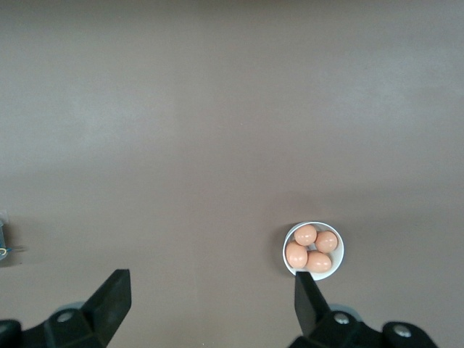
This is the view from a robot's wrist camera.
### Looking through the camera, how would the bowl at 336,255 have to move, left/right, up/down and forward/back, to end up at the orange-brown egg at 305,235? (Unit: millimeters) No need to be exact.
62 millimetres left, 42 millimetres up, 11 millimetres back

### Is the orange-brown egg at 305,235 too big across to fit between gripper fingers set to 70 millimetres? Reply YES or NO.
NO

